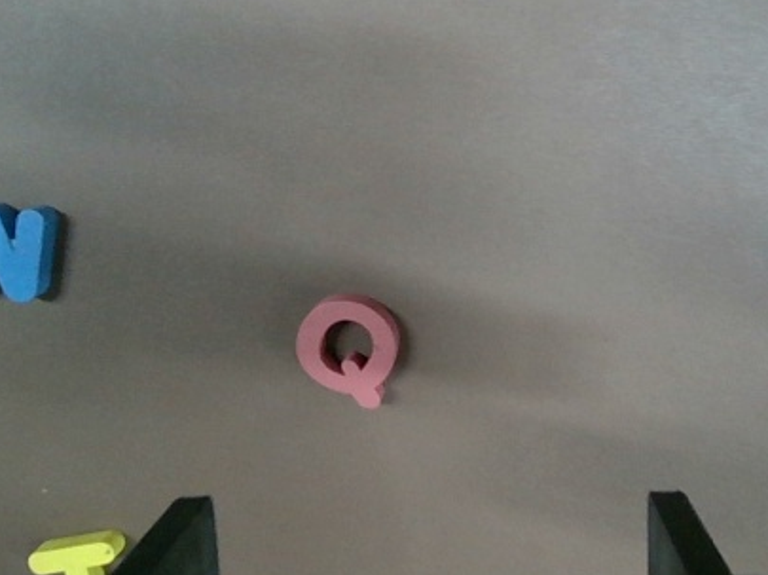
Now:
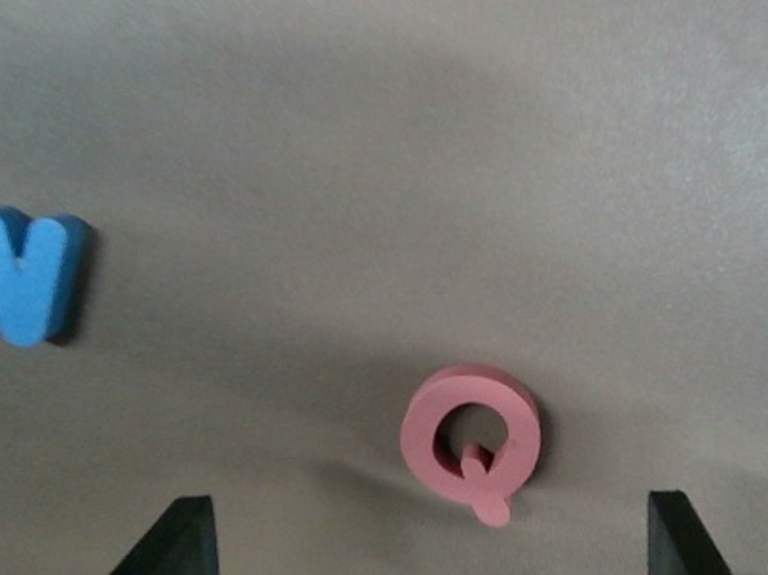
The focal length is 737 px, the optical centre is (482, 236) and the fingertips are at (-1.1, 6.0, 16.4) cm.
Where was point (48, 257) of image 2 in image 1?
[33, 238]
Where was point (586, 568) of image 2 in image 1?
[446, 436]
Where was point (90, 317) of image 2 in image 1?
[68, 279]
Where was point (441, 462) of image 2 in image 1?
[326, 363]
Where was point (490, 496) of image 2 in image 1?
[364, 387]
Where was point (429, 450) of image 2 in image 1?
[317, 355]
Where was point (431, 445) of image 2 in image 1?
[318, 351]
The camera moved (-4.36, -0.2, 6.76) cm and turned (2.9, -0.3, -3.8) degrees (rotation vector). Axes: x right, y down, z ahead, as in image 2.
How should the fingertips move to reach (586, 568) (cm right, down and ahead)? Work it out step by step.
Same point in image 1: (446, 436)
Lens distortion: small
Corrected for the turn = (446, 436) rotated by (-2.9, 0.3, 3.8) degrees = (435, 474)
Disparity in x = 435 - 586 = -151 px
Pixels from centre = 435 - 482 = -47 px
Depth = (focal length * move right - pixels from centre * move ahead) / disparity = (737 * (-4.36) - (-47) * 6.76) / (-151) = (-3213.32 - (-317.72)) / (-151) = -2895.6 / (-151) = 19.2 cm
Right of the camera = (x - centre x) * depth / focal length = (586 - 482) * 19.2 / 737 = 2.7 cm
Down from the camera = (y - centre y) * depth / focal length = (568 - 236) * 19.2 / 737 = 8.6 cm
From the fingertips = (right, down, depth) - fingertips = (2.7, 8.6, 19.2) - (-1.1, 6.0, 16.4) = (3.8, 2.6, 2.8) cm
If I closed now, would that point be between the fingertips? no
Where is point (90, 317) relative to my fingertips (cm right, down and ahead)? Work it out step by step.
Same point in image 1: (68, 279)
Lens distortion: small
Corrected for the turn = (68, 279) rotated by (-2.9, 0.3, 3.8) degrees = (69, 289)
Disparity in y = 289 - 317 = -28 px
Pixels from centre = 289 - 236 = 53 px
Depth = (focal length * move down - pixels from centre * move ahead) / disparity = (737 * (-0.2) - 53 * 6.76) / (-28) = (-147.4 - 358.28) / (-28) = -505.68 / (-28) = 18.1 cm
Right of the camera = (x - centre x) * depth / focal length = (90 - 482) * 18.1 / 737 = -9.6 cm
Down from the camera = (y - centre y) * depth / focal length = (317 - 236) * 18.1 / 737 = 2.0 cm
From the fingertips = (right, down, depth) - fingertips = (-9.6, 2.0, 18.1) - (-1.1, 6.0, 16.4) = (-8.5, -4.0, 1.7) cm
If I closed now, would that point be between the fingertips? no
